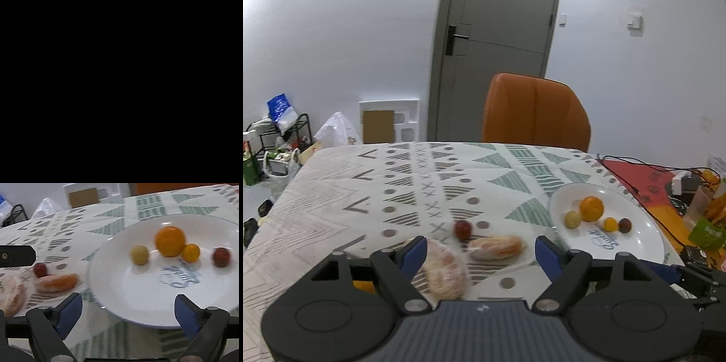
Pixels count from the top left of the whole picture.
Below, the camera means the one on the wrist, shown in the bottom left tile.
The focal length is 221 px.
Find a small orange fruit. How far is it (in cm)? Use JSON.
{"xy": [190, 253], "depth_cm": 26.8}
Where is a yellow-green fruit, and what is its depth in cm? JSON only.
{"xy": [140, 254], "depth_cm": 29.0}
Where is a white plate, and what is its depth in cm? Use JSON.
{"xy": [120, 298], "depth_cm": 24.3}
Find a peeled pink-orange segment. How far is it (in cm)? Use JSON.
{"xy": [57, 282], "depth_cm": 28.7}
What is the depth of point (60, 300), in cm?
27.6
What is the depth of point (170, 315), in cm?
20.5
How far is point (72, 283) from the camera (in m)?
0.293
